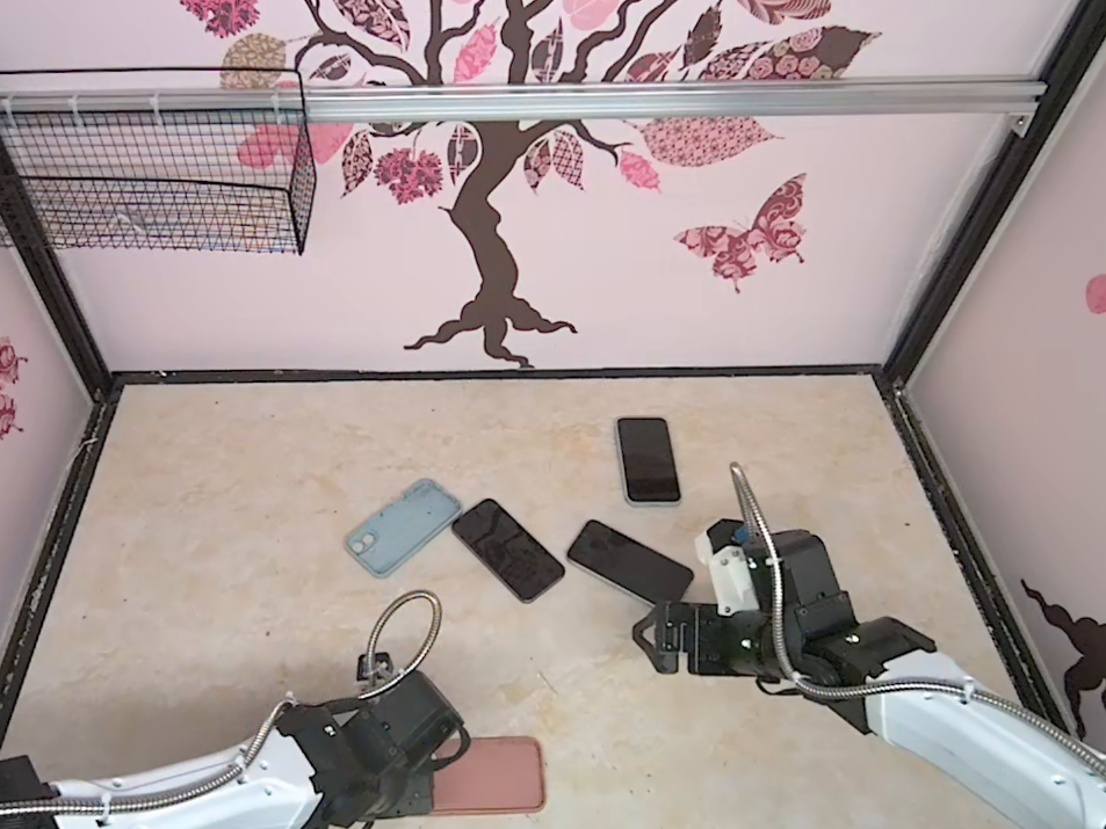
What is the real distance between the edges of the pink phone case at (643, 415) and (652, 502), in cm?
13.7
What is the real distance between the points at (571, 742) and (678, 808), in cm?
12.3
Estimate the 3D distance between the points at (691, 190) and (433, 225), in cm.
33.2
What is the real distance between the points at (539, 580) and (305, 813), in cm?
46.0
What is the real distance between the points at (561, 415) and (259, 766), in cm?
74.2
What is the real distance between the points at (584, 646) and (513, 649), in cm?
8.1
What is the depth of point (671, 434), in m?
1.163
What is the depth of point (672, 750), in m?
0.890
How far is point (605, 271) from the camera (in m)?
1.176
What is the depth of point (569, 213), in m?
1.097
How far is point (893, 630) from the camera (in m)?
0.641
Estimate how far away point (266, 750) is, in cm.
57.5
